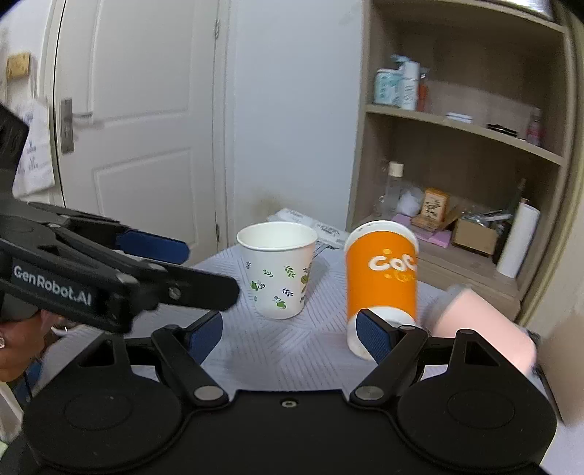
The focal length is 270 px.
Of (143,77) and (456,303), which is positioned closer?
(456,303)

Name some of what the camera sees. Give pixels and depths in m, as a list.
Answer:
- orange cup [381,281]: 0.229 m
- white door [128,128]: 0.852 m
- pink bottle [482,325]: 0.190 m

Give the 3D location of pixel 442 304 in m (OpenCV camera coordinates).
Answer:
(0.144, 0.048, 0.222)

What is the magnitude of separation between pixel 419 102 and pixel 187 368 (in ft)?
2.246

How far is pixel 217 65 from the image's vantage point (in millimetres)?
1043

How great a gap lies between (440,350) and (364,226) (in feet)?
0.765

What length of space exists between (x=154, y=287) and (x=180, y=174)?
120.9cm

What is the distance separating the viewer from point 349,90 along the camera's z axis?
2.805 feet

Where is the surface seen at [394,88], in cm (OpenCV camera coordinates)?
(23.5, -36.6, 49.1)

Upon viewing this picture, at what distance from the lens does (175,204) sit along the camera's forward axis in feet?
3.921

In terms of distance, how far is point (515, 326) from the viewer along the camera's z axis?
0.178 meters

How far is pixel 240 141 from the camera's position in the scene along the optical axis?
50.13 inches

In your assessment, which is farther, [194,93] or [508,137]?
[194,93]

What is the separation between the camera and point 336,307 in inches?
11.47

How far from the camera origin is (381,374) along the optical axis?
0.064 meters

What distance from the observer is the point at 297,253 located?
0.233 metres

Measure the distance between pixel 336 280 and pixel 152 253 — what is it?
0.222 metres

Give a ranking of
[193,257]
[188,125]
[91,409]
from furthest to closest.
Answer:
[193,257]
[188,125]
[91,409]
